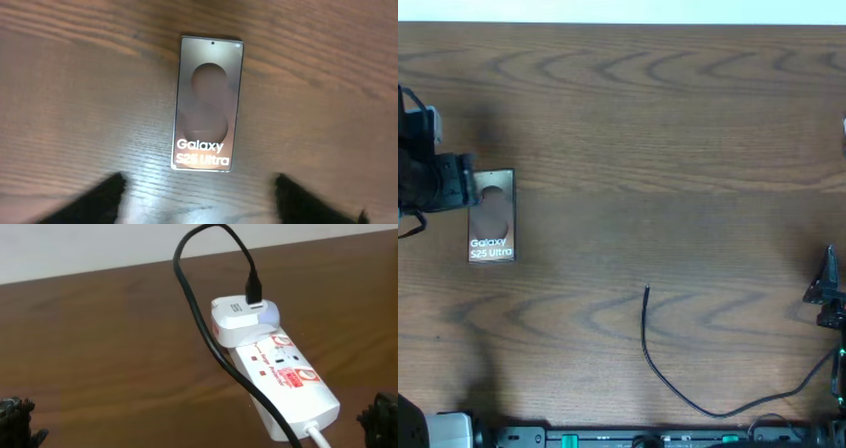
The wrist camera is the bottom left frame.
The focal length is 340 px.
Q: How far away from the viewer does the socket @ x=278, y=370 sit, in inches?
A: 12.7 in
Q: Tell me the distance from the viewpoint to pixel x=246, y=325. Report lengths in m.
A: 0.340 m
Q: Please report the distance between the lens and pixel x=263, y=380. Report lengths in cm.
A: 31.3 cm
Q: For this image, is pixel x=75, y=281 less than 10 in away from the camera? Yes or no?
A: no
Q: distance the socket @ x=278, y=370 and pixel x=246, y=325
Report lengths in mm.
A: 53 mm
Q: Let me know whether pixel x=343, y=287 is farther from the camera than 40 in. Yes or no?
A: no
